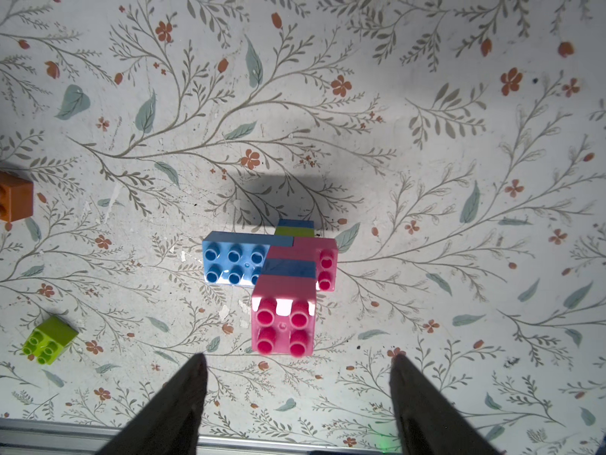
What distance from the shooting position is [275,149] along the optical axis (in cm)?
21.3

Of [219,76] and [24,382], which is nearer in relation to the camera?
[219,76]

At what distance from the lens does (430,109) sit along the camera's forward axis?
200 millimetres

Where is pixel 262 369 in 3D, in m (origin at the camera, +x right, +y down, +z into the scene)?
(-0.045, 0.146, 0.284)

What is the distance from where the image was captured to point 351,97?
0.199 metres

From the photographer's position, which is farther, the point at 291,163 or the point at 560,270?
the point at 560,270

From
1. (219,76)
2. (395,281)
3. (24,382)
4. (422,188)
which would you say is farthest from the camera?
(24,382)

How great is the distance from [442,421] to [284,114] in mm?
198

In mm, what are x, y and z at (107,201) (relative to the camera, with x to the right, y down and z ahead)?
(-178, -22, 230)

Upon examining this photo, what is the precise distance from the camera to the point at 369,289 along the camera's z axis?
25.0 cm

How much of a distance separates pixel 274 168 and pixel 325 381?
0.737 feet

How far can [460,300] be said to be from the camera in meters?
0.251

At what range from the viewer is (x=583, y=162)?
8.24 inches

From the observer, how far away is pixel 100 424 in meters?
0.317

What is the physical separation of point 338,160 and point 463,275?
159mm

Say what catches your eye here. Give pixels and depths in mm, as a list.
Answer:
- lime-green brick (49,341): 256 mm
- loose orange brick (2,196): 210 mm

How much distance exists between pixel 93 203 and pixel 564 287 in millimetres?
447

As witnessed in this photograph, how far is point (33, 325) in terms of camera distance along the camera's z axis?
0.900 feet
